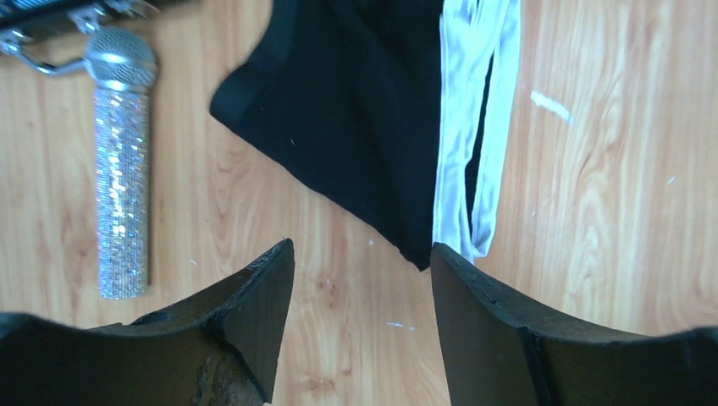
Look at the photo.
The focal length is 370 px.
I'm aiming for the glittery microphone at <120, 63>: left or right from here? I'm going with left.
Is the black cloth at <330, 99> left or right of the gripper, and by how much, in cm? About 2.5 centimeters to the left, I think.
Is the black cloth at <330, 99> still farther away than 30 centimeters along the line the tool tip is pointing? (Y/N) N
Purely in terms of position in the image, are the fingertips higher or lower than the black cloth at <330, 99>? In the image, the fingertips appear lower than the black cloth at <330, 99>.
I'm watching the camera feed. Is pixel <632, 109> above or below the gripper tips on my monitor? In the image, pixel <632, 109> is above the gripper tips.
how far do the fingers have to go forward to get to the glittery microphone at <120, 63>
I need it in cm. Still 18.7 centimeters.
